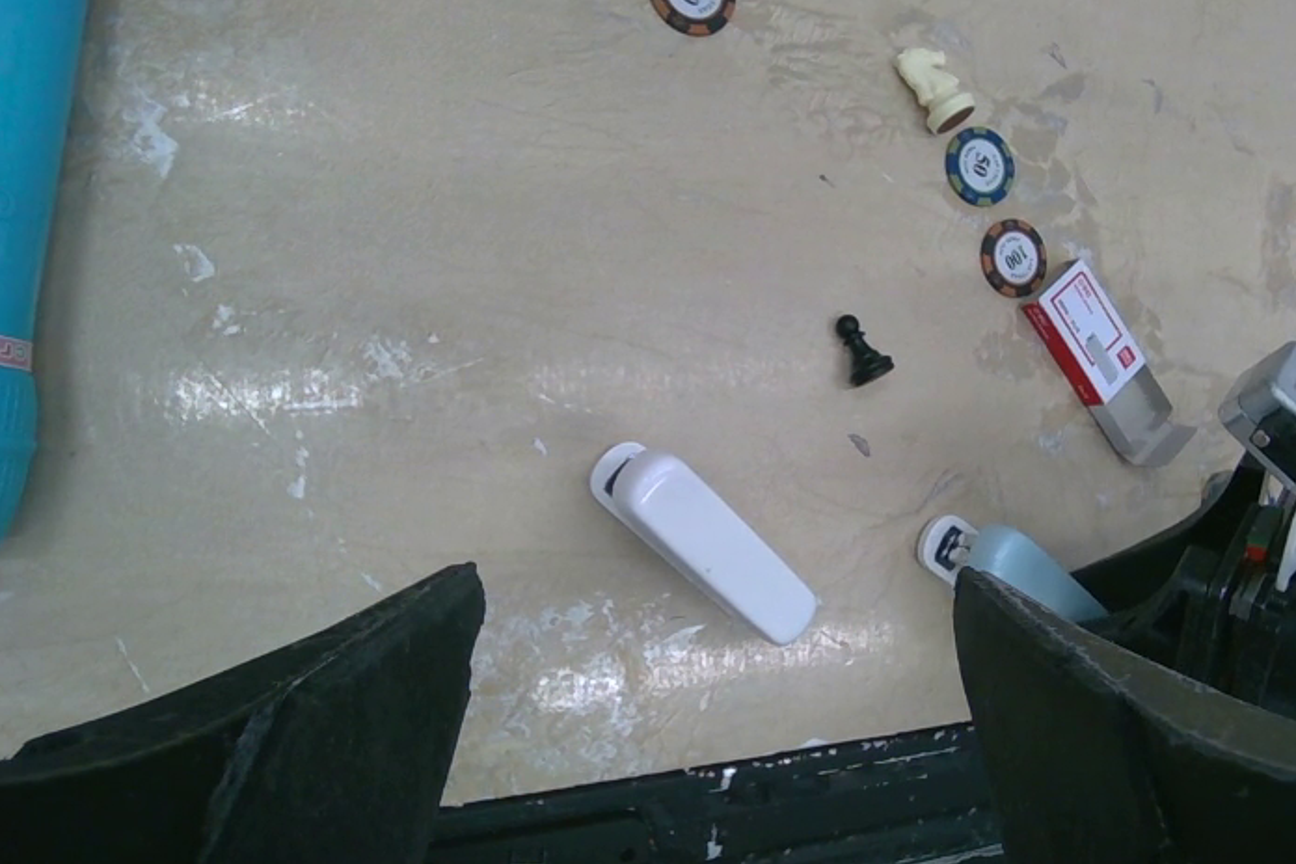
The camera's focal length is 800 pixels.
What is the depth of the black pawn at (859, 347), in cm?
36.7
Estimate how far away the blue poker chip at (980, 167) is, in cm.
41.0
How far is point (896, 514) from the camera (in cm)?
38.7
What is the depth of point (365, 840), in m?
0.101
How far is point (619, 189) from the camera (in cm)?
33.8
